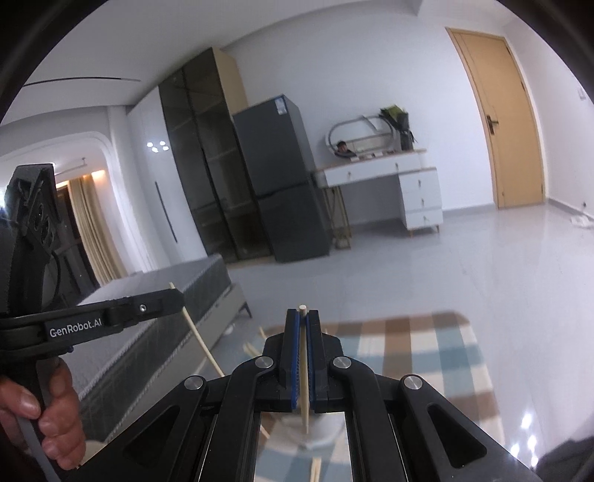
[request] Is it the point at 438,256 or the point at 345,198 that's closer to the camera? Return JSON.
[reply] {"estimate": "point at 438,256"}
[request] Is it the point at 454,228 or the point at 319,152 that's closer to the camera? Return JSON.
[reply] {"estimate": "point at 454,228"}
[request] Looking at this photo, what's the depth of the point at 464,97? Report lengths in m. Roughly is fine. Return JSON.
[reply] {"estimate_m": 1.4}
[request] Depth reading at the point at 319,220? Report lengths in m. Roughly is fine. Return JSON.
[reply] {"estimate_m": 1.9}
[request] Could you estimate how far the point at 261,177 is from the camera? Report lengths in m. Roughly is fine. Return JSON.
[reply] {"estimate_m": 1.8}
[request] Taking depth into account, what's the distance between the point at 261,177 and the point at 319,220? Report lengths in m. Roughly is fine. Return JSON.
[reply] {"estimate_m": 0.6}
